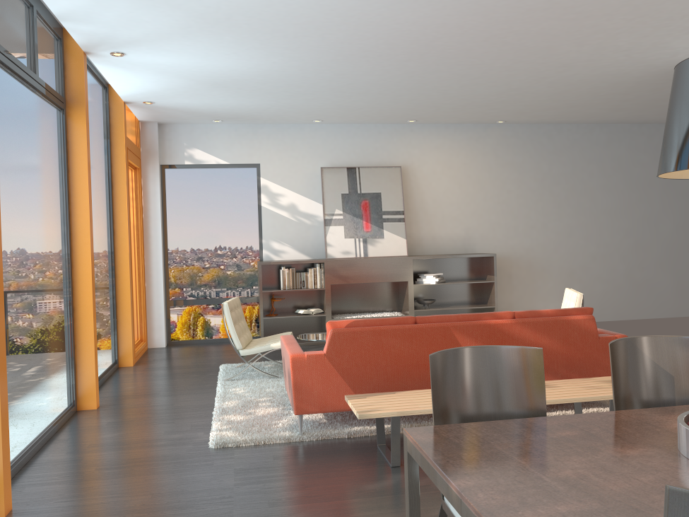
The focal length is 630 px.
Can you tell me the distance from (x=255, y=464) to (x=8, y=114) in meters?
2.82

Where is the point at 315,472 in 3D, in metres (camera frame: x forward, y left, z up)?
(3.88, 0.18, -1.32)

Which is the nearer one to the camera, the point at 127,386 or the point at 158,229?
the point at 127,386

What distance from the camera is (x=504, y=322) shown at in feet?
15.1

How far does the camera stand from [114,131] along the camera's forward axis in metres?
7.36

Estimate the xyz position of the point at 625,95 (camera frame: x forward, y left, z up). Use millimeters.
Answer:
(7926, -3558, 2066)

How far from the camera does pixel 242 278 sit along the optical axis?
30.0ft

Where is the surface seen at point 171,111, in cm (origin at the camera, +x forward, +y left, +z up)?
(802, 223, 189)

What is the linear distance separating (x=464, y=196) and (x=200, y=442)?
628cm

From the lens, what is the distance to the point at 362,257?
8980 millimetres

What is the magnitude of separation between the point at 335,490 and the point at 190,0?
3400 mm

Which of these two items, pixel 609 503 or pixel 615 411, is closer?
pixel 609 503

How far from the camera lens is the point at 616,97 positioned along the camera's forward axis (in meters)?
8.03

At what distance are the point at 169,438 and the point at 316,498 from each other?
1.62 meters

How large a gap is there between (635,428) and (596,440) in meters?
0.22

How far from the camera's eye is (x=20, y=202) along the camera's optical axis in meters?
4.31

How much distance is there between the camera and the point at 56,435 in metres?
4.80

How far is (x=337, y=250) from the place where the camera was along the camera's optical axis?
8.95 metres

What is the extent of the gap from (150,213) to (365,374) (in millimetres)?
5297

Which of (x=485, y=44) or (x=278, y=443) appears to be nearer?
(x=278, y=443)

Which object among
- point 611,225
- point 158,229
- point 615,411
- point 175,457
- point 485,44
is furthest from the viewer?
point 611,225

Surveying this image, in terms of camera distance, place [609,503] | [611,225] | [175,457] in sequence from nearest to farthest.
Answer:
[609,503], [175,457], [611,225]

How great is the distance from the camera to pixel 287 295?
904cm
